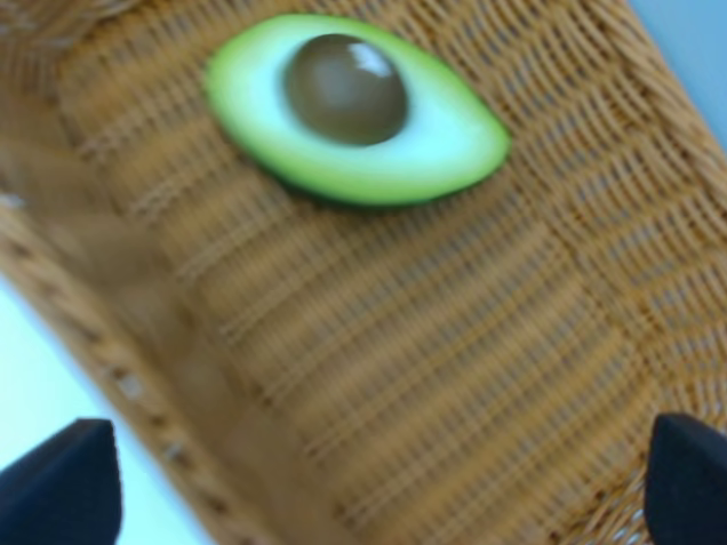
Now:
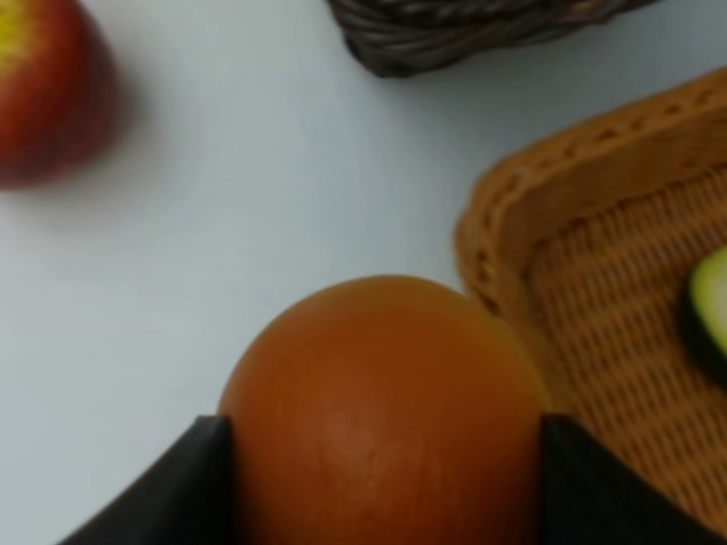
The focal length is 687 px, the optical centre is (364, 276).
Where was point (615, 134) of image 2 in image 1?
out of view
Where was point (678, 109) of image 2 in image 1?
out of view
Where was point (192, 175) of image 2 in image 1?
out of view
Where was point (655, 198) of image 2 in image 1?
out of view
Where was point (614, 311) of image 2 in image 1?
[181, 129]
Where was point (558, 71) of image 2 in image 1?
out of view
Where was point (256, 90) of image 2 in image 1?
out of view
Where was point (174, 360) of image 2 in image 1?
out of view
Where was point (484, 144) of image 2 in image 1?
out of view
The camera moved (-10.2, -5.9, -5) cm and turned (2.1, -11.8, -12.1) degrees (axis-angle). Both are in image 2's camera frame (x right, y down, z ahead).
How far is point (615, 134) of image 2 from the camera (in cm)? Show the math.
Match in image 1: out of view, so can't triangulate
Depth by eye ≈ 23.0 cm
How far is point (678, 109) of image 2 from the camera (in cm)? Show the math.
Match in image 1: out of view, so can't triangulate
Depth by eye ≈ 23.2 cm
